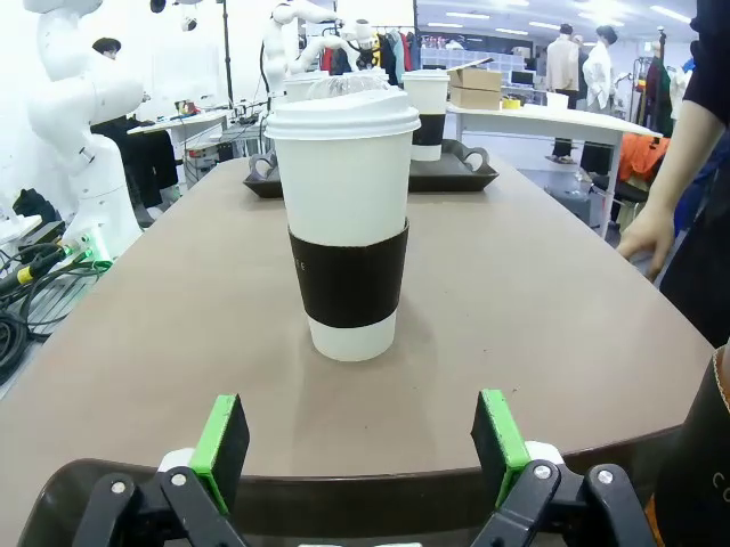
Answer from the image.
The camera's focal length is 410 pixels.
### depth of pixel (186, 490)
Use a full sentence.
Pixel (186, 490) sits 8 centimetres from the camera.

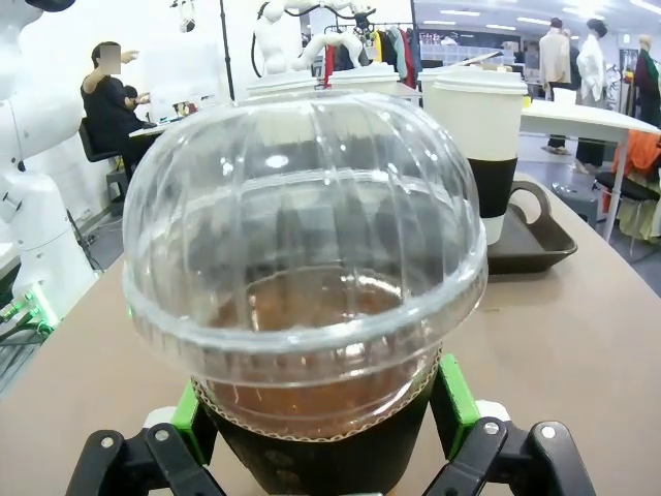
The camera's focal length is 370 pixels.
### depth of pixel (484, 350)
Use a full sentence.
Pixel (484, 350) sits 25 centimetres from the camera.

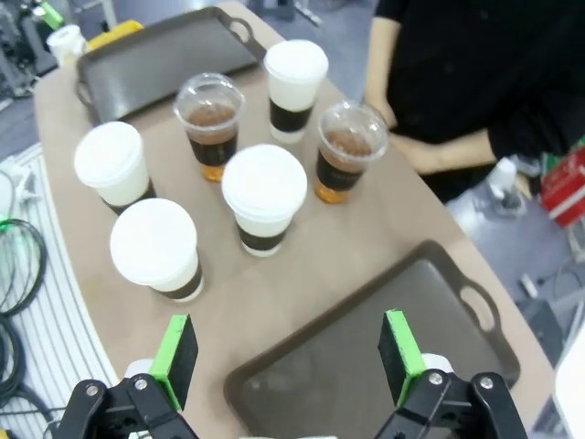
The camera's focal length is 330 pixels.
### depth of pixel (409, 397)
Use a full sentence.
Pixel (409, 397) sits 8 centimetres from the camera.

